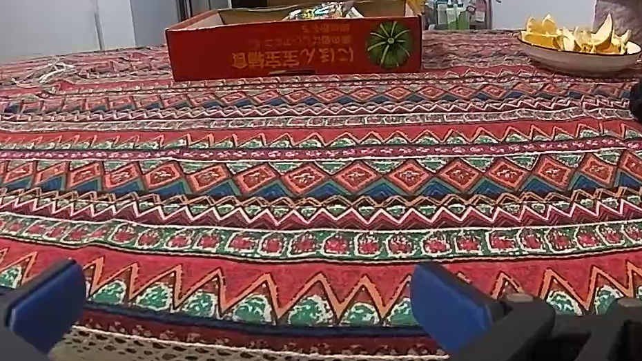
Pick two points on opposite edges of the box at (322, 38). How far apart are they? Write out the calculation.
Real span ≈ 32.0 cm
Edge pixels: (167, 44), (420, 35)
Apparent span = √((420 - 167)² + (44 - 35)²) = 253 px
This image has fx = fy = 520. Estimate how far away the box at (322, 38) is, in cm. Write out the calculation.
Distance = focal length · real span / apparent span = 520 · 32.0 / 253 = 65.8 cm
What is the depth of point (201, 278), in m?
0.252
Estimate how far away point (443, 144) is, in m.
0.380
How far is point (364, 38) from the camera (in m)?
0.596
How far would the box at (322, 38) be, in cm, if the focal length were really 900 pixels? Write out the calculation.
Distance = focal length · real span / apparent span = 900 · 32.0 / 253 = 113.8 cm
